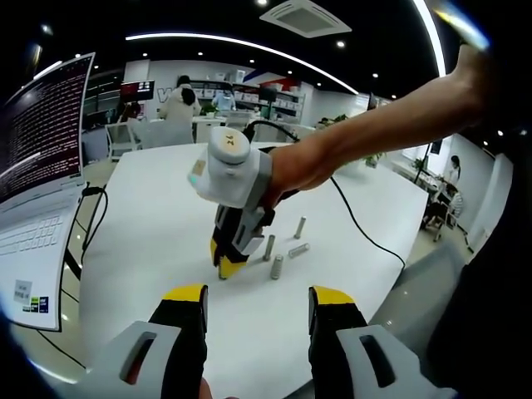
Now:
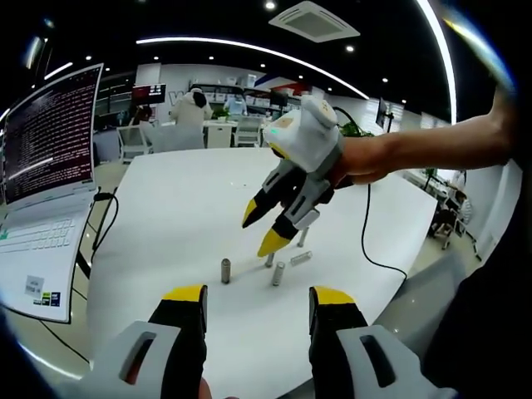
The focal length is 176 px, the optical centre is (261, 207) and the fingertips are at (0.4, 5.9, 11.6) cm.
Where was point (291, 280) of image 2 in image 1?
[290, 273]
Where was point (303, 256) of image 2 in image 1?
[301, 248]
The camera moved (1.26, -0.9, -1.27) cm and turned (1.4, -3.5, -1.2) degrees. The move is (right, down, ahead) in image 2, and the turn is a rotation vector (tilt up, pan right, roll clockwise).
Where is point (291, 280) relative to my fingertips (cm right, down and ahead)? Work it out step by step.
Same point in image 1: (290, 273)
Lens distortion: small
Corrected for the turn = (290, 273) rotated by (-1.4, 3.5, 1.2) degrees = (300, 279)
Parallax in x = 300 − 291 = 9 px, too small to triangulate
Depth by eye ≈ 31.4 cm
Right of the camera ≈ 5.6 cm
Down from the camera ≈ 14.1 cm
From the fingertips = (right, down, depth) − fingertips = (5.6, 14.1, 31.4) − (0.4, 5.9, 11.6) = (5.2, 8.2, 19.8) cm
Would closing now pinch that exact spot? no
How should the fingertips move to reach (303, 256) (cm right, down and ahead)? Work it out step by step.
Same point in image 1: (301, 248)
Lens distortion: small
Corrected for the turn = (301, 248) rotated by (-1.4, 3.5, 1.2) degrees = (312, 254)
Parallax in x = 312 − 303 = 9 px, too small to triangulate
Depth by eye ≈ 36.4 cm
Right of the camera ≈ 9.1 cm
Down from the camera ≈ 10.7 cm
From the fingertips = (right, down, depth) − fingertips = (9.1, 10.7, 36.4) − (0.4, 5.9, 11.6) = (8.7, 4.8, 24.8) cm
Would closing now pinch that exact spot? no
